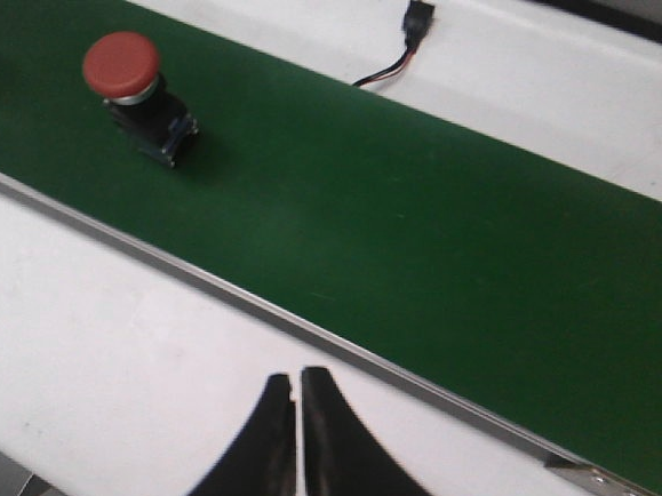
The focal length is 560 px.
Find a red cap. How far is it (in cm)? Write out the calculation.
Position in the image: (121, 62)
Edges: (82, 71), (158, 58)
Size in pixels = √((158 − 82)² + (71 − 58)²) = 77 px
Physical size ≈ 3.6 cm
Distance from the camera = focal length × physical size / size in pixels = 560 × 3.6 / 77 = 26.2 cm
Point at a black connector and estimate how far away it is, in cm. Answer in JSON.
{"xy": [414, 29], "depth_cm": 42.6}
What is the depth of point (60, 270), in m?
0.395
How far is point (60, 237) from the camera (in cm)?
40.3
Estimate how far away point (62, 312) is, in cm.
38.4
